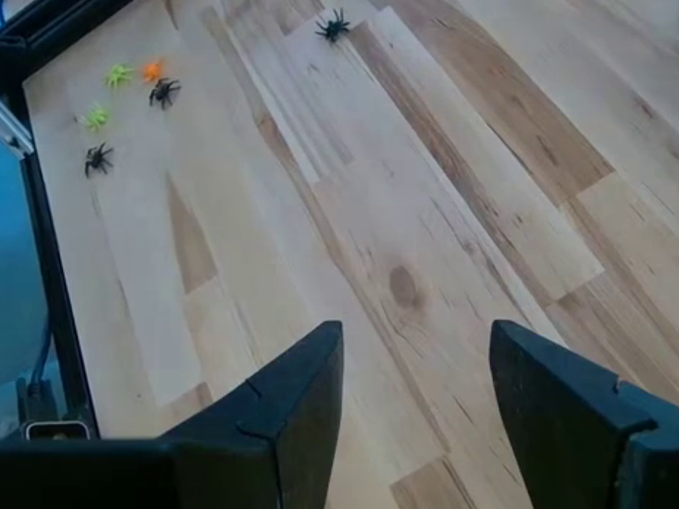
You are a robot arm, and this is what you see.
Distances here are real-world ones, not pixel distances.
As the crow flies, the spot at x=277, y=153 to the spot at x=610, y=60 is 253 mm.
Of the spot at x=277, y=153 and the spot at x=610, y=60, the more remote from the camera is the spot at x=277, y=153.
Between the spot at x=487, y=439 and the spot at x=76, y=217, the more distant from the lens is the spot at x=76, y=217.
From the lens, the spot at x=446, y=110 is about 345 mm away.
